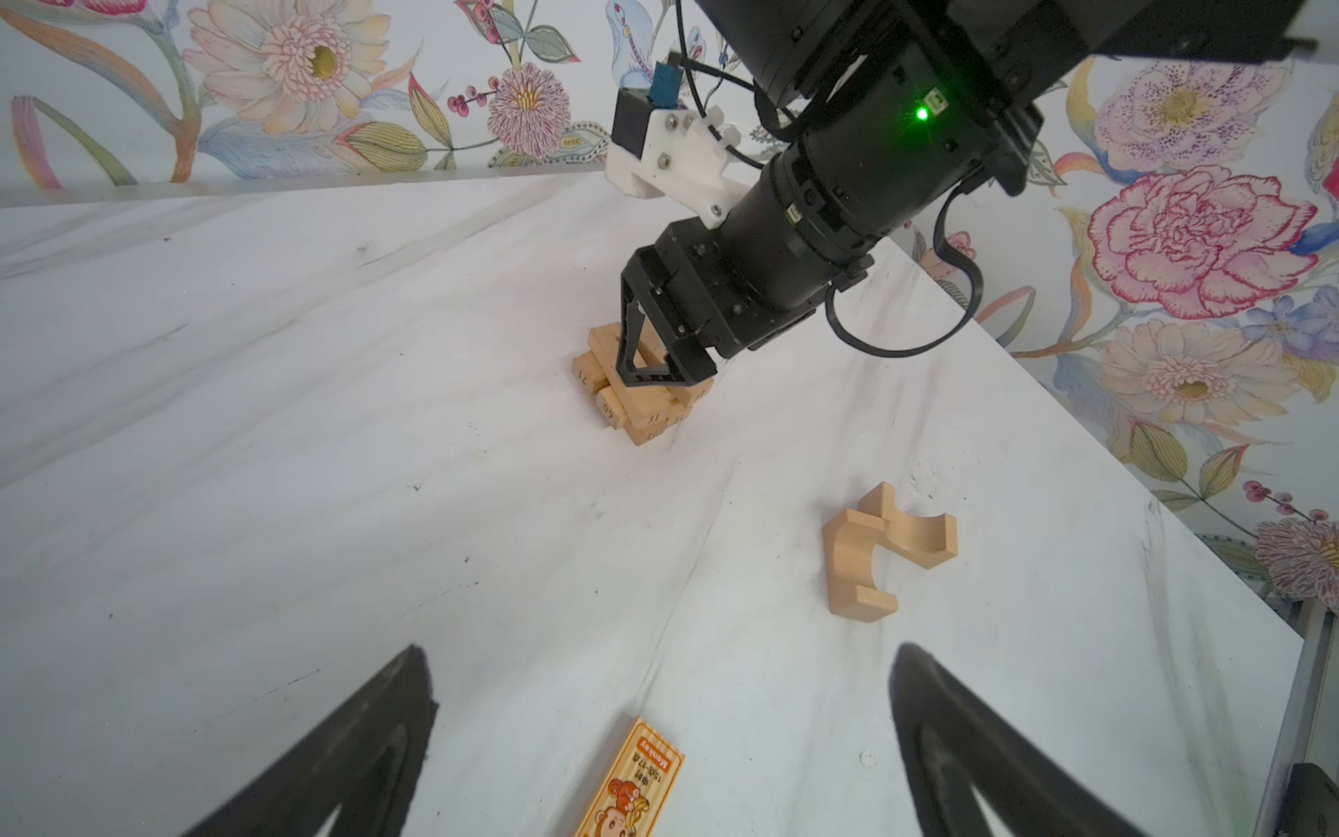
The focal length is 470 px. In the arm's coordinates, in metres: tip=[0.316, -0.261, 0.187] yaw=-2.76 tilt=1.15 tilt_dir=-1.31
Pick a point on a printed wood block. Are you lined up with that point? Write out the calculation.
Printed wood block: pixel (637, 783)
Going straight down, the gripper lands at: (560, 751)
Gap right in the image ≈ 0.036 m
Gap up in the image ≈ -0.012 m
Image right, in the arm's axes = (cos(yaw), sin(yaw)) = (cos(-2.76), sin(-2.76)) = (-0.928, -0.372)
Image up, in the arm's axes = (-sin(yaw), cos(yaw)) = (0.372, -0.928)
Move = gap right × image right + gap up × image up = 0.036 × (-0.928, -0.372) + (-0.012) × (0.372, -0.928) = (-0.038, -0.002) m
New position = tip + move = (0.316, -0.261) + (-0.038, -0.002) = (0.278, -0.263) m
Length of the move = √((-0.038)² + (-0.002)²) = 0.038 m
Lined up (within 0.02 m)? 0.038 ≥ 0.02, so no
